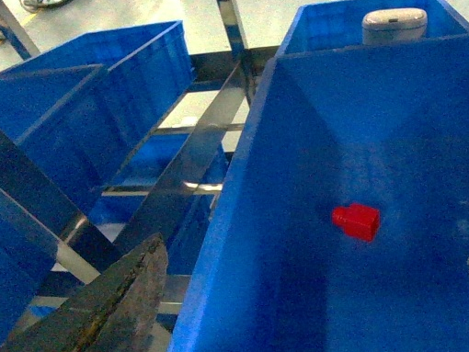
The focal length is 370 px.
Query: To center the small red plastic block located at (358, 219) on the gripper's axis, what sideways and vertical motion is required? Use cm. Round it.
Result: 8 centimeters right, 22 centimeters down
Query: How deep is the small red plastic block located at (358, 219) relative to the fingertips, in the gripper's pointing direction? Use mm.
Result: around 291 millimeters
